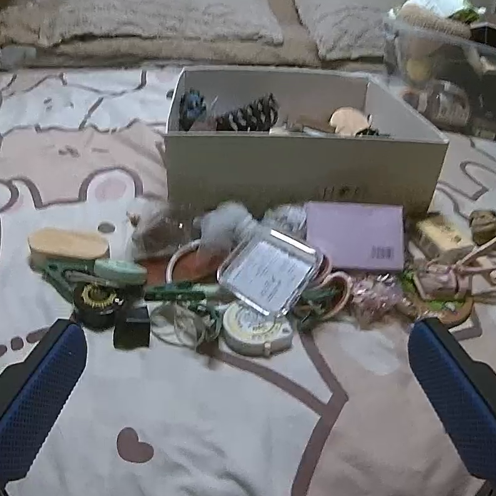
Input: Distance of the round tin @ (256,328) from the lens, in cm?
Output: 30.2 centimeters
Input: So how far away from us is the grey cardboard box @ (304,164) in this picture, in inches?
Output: 15.1 inches
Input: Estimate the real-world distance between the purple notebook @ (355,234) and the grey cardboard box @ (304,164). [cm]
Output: 8.7 centimeters
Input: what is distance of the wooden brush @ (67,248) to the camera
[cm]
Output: 34.8 centimeters
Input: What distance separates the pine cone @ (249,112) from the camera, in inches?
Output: 20.8 inches
